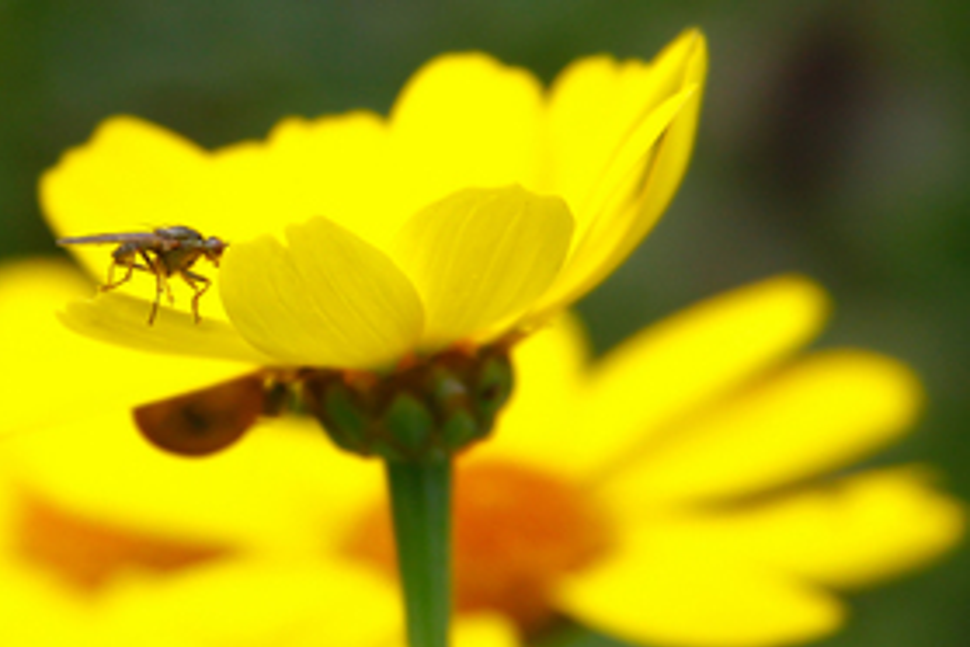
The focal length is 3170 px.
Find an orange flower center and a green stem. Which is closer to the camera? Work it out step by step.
Orange flower center: at (505, 537), depth: about 20.3 cm
Green stem: at (425, 603), depth: about 14.9 cm
Depths: 14.9 < 20.3
Answer: green stem
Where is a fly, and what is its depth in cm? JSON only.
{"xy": [158, 259], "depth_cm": 15.8}
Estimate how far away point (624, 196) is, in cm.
14.1
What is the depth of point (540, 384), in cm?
23.1
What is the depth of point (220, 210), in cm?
16.1
